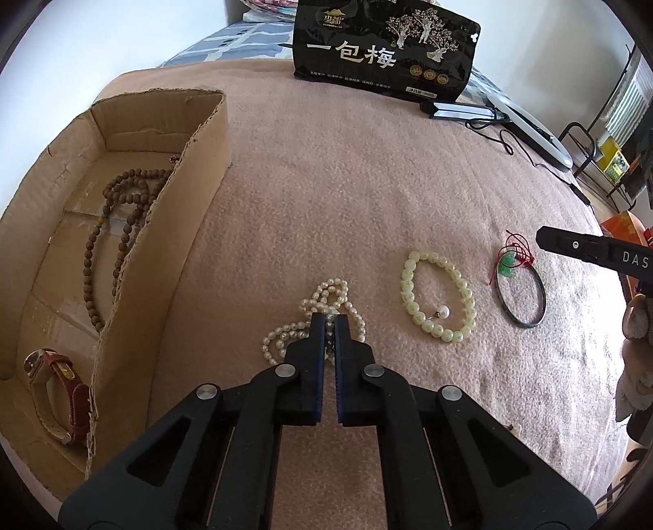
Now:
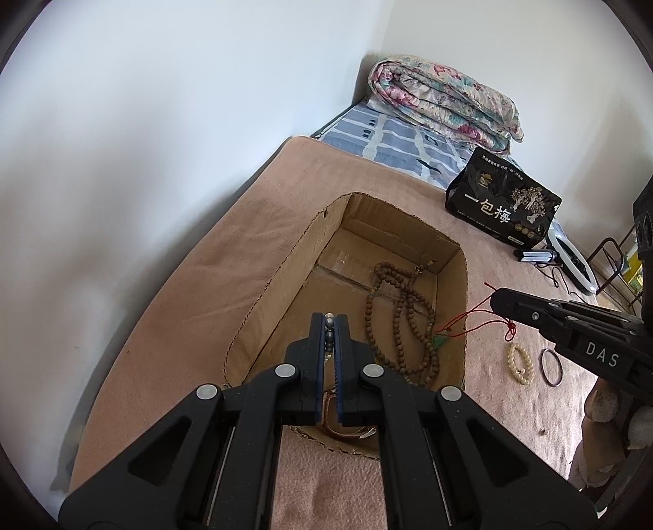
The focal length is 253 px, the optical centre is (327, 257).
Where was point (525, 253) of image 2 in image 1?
[439, 105]
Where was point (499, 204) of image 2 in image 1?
[369, 43]
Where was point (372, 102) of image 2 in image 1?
[247, 15]
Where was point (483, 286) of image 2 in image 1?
[340, 154]
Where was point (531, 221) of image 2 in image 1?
[437, 59]
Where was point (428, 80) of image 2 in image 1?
out of view
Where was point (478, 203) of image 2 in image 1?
[333, 49]
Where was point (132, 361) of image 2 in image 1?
out of view
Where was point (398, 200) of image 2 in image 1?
[213, 87]
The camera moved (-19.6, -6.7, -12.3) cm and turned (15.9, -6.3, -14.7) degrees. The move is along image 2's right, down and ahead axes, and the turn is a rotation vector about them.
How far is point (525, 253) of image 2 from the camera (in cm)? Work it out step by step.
In image 1: (439, 105)
Lens distortion: too large to triangulate
Depth by eye ≈ 39.6 cm
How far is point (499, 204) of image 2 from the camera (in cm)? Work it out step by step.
In image 1: (369, 43)
Lens distortion: too large to triangulate
Depth by eye ≈ 39.8 cm
